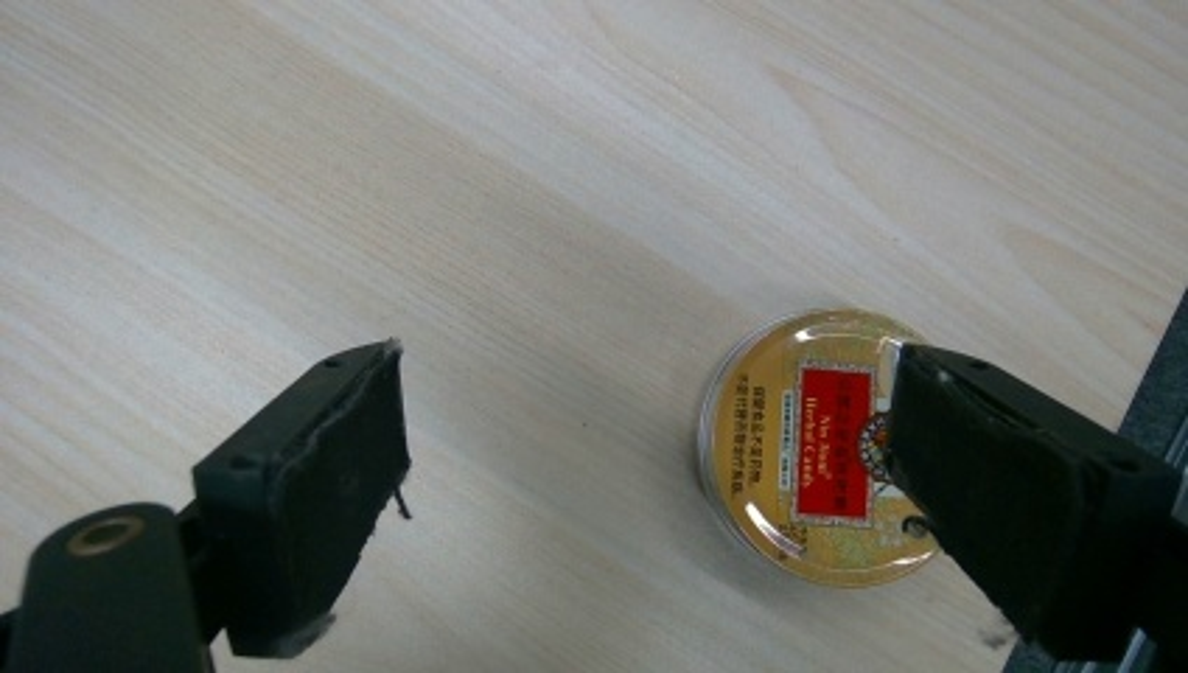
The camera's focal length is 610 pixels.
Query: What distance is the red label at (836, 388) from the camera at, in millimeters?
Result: Roughly 151 millimeters from the viewpoint.
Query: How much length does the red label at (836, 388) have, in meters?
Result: It's 0.036 meters long.
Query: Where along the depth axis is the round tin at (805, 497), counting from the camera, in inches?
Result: Approximately 5.8 inches.
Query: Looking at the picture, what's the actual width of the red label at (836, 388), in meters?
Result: About 0.014 meters, judging by the image.
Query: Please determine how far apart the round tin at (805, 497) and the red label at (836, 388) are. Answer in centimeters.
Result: Estimated: 2.8 centimeters.
